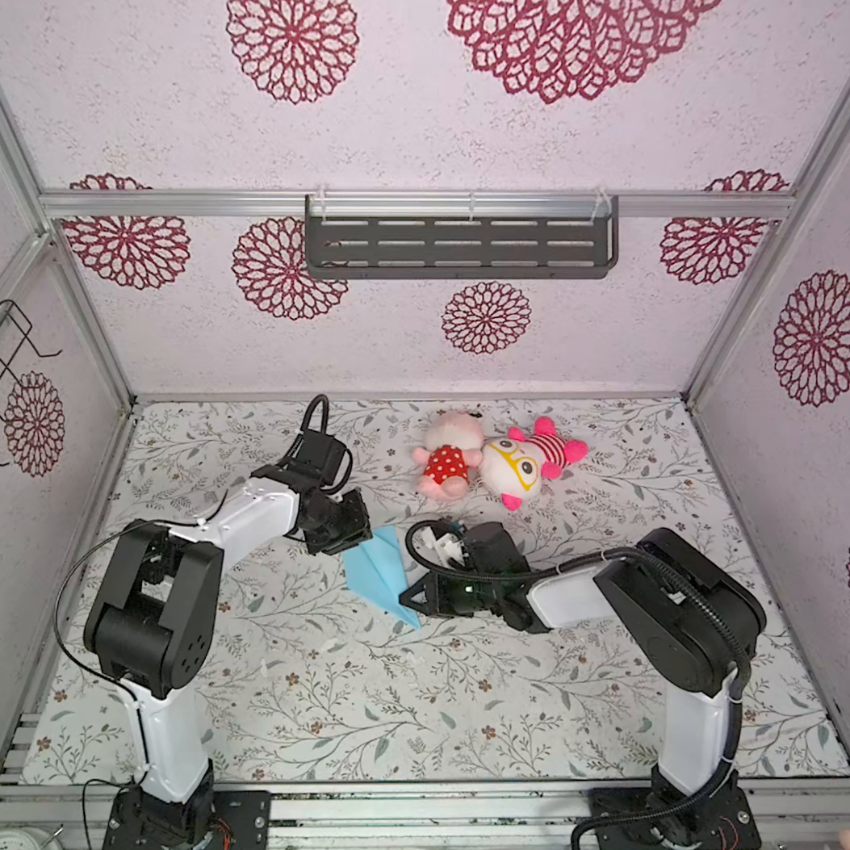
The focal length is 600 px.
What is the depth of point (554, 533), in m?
1.035
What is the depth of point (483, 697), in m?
0.860
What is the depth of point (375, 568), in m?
0.975
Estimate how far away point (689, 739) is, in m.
0.604
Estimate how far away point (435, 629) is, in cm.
92.4
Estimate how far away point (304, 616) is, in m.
0.938
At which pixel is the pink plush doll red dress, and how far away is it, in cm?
(454, 441), 108.2 cm
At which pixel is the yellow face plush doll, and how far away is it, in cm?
(513, 465), 102.6 cm
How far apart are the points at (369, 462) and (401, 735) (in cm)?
48.7
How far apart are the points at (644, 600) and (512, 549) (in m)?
0.276
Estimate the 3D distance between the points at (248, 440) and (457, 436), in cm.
40.6
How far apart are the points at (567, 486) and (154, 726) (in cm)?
79.6
